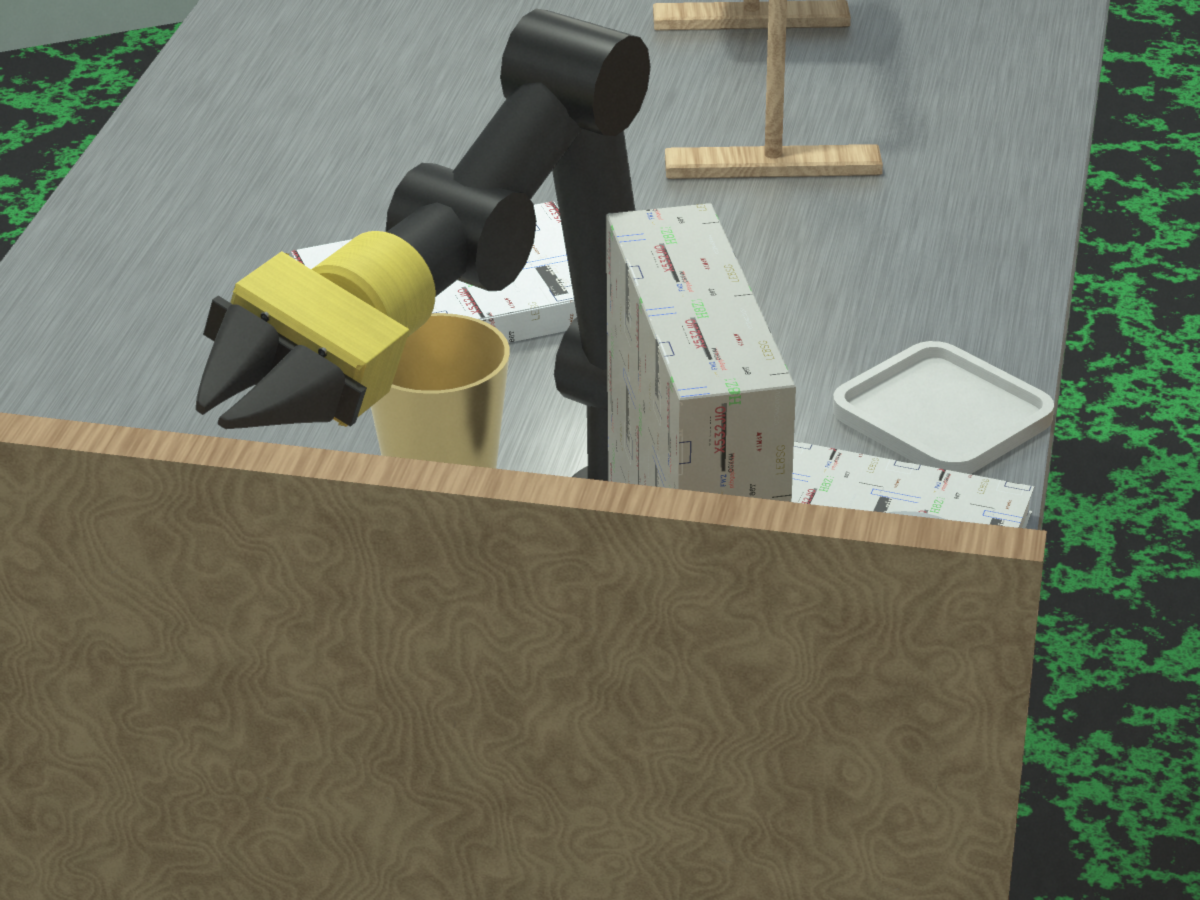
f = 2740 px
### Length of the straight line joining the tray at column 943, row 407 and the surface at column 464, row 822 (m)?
0.69

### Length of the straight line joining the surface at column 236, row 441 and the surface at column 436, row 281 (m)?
0.31

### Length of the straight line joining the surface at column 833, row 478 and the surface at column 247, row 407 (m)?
0.50

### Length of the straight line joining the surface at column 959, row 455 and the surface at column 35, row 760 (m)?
0.71

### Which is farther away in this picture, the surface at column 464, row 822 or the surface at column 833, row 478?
surface at column 833, row 478

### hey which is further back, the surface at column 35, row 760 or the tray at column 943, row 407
tray at column 943, row 407

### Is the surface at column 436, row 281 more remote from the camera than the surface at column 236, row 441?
Yes

